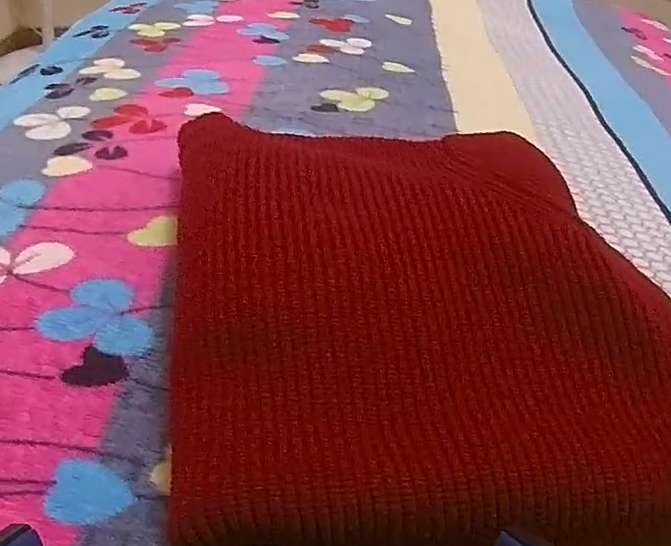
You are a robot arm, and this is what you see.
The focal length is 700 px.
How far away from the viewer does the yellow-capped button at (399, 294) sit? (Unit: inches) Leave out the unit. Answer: Can't see any yellow-capped button.
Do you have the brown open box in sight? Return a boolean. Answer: False
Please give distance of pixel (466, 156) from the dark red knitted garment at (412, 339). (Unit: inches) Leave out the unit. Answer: 6.4
